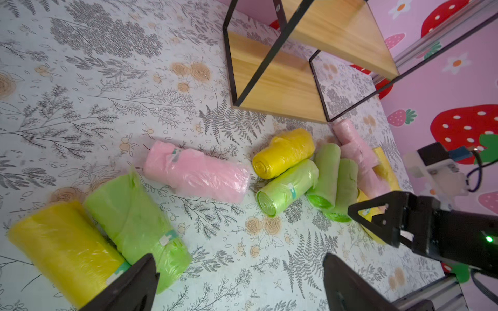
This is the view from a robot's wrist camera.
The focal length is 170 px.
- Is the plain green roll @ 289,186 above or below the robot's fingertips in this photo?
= Above.
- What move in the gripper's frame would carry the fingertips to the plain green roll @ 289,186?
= 0.082 meters to the right; 0.086 meters down; 0.191 meters forward.
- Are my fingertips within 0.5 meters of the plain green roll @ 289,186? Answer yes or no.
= Yes.
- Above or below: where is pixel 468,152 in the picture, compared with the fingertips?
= Above.
